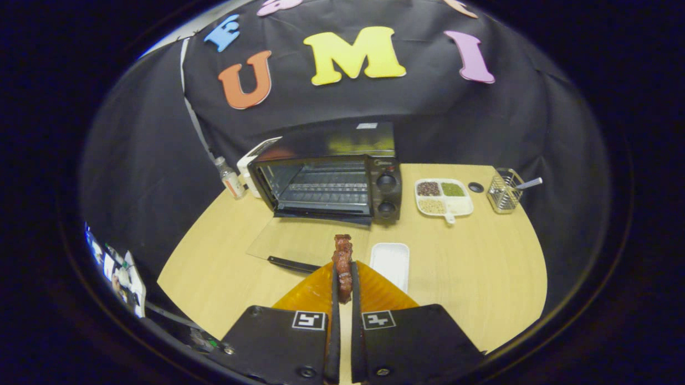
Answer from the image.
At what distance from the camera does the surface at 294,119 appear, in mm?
665
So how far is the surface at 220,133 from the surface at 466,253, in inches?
45.3
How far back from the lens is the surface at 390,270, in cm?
28.2
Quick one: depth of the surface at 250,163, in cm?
38.2
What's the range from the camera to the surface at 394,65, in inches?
17.9
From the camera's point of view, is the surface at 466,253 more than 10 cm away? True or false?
True.
